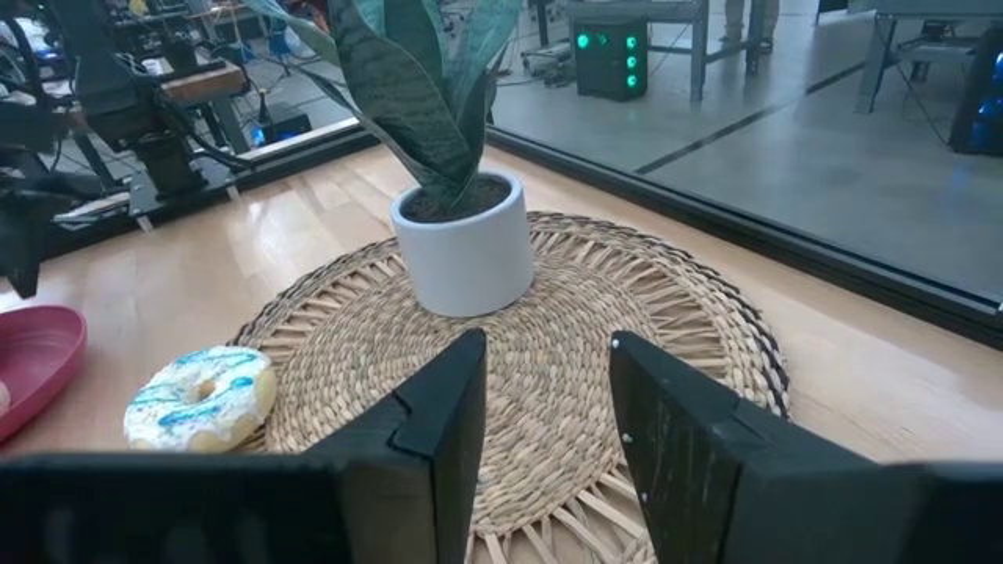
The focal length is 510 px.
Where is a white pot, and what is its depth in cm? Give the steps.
Position in the image: (467, 256)
Edge pixels: (404, 260), (528, 233)
Apparent size = sqrt((528 - 404)**2 + (260 - 233)**2) = 127 px
Real size ~ 9.1 cm
Distance = focal length * real size / apparent size = 510 * 9.1 / 127 = 36.5 cm
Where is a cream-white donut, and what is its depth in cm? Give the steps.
Position in the image: (199, 408)
Edge pixels: (135, 399), (273, 399)
Apparent size = 273 - 135 = 138 px
Real size ~ 7.9 cm
Distance = focal length * real size / apparent size = 510 * 7.9 / 138 = 29.2 cm
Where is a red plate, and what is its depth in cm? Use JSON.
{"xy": [43, 331], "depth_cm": 44.1}
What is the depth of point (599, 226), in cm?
44.2
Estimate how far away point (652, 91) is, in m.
3.091
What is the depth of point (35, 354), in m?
0.417
